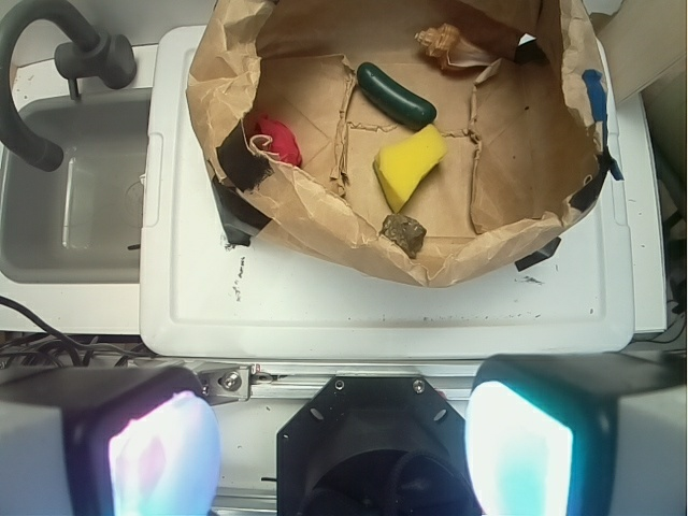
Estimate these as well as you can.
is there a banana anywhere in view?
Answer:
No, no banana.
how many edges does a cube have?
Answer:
A cube has 12 edges.
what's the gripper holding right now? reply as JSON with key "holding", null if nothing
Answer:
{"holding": null}
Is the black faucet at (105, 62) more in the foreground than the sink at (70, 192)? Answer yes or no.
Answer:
Yes
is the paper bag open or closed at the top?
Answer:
The paper bag is wide open at the top.
